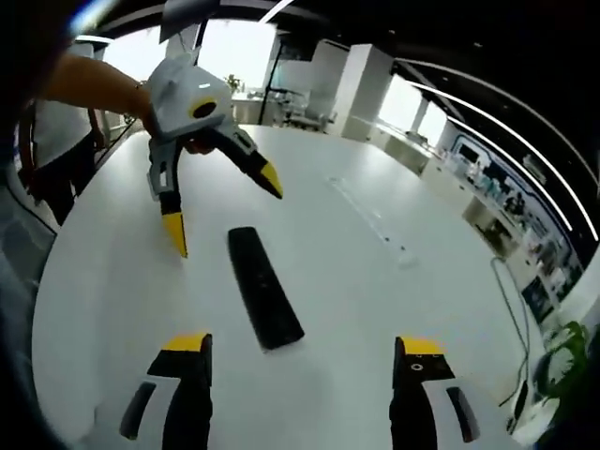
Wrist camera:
<question>Quick check: width of the long black remote control in cm?</question>
<answer>Around 4.0 centimetres</answer>
<question>The long black remote control — depth in cm?</question>
<answer>Around 16.8 centimetres</answer>
